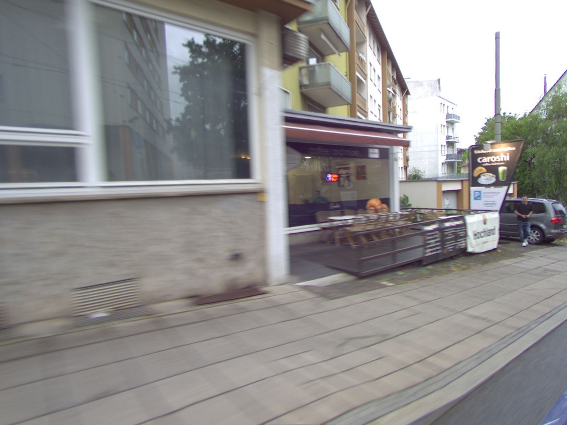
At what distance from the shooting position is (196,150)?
18.0 feet

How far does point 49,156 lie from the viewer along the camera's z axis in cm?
442

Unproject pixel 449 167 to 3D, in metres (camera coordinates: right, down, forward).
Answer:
(30.34, -7.93, 62.69)

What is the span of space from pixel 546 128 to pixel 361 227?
33086 millimetres

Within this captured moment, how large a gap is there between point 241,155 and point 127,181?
2.12 m

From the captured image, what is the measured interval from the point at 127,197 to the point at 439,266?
6388 mm

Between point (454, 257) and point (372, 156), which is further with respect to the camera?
point (372, 156)

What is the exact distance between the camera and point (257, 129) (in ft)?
19.0

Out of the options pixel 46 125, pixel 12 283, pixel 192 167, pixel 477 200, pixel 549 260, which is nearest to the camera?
pixel 12 283

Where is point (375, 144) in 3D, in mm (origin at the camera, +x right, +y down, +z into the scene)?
(2523, -1797, 9507)

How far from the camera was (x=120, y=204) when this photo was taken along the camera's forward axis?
4.46 meters

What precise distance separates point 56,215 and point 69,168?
71 cm

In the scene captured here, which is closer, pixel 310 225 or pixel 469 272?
pixel 469 272

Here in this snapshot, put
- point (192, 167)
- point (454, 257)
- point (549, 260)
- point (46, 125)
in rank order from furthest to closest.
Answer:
point (549, 260) → point (454, 257) → point (192, 167) → point (46, 125)

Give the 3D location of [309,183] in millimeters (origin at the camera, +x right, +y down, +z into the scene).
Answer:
(1163, -1202, 15224)

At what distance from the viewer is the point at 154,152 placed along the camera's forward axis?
5.16m

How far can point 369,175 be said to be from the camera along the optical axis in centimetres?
1282

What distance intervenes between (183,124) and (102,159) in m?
1.22

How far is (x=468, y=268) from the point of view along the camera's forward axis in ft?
24.9

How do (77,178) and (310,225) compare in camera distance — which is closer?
(77,178)

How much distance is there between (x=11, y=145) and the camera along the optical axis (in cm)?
393

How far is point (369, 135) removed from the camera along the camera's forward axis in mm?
9419

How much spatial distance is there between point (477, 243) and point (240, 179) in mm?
6368
